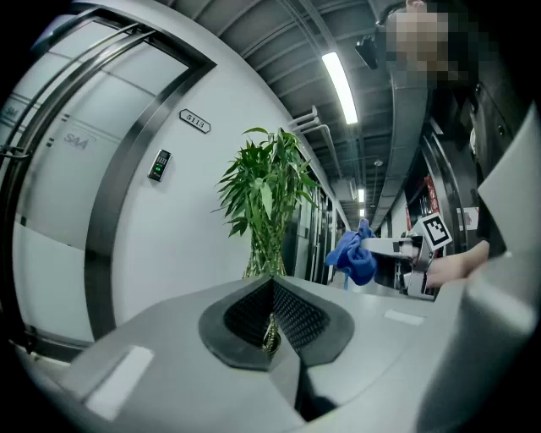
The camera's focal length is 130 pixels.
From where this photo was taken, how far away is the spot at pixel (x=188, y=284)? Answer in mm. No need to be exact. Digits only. 673
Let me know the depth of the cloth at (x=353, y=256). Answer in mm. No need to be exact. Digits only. 195
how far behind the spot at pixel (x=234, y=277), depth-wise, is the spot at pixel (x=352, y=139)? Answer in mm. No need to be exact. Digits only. 1213
